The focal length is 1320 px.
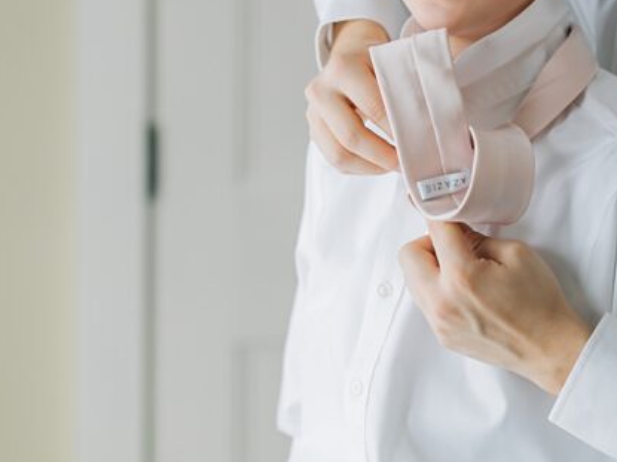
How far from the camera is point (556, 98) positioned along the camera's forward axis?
1.06 m

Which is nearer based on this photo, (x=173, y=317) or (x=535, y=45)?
(x=535, y=45)

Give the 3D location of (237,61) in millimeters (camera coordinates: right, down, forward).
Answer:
(-123, -295, 2317)

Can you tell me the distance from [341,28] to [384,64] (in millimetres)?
244

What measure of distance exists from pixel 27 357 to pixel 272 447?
46 cm

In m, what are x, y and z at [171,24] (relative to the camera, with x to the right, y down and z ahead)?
(-0.23, -0.36, 2.30)

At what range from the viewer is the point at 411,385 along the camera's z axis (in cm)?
111

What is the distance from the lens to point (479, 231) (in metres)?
1.05

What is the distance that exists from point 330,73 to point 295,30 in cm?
125

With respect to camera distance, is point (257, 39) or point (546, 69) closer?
point (546, 69)

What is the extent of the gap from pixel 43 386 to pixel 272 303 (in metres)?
0.42

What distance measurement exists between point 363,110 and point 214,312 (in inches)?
54.9

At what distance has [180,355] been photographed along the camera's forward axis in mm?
2398

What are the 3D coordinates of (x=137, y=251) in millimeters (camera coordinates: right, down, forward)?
(-292, 34, 2351)

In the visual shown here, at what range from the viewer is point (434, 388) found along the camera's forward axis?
1.10 m

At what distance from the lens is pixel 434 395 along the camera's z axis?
1.10m

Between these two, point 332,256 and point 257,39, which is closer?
point 332,256

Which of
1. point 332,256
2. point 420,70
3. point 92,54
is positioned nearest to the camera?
point 420,70

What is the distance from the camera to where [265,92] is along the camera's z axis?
2.33 metres

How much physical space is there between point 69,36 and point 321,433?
129cm

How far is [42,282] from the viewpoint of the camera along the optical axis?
2369mm

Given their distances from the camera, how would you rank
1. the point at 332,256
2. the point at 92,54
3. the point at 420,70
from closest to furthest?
the point at 420,70, the point at 332,256, the point at 92,54

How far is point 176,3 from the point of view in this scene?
229cm
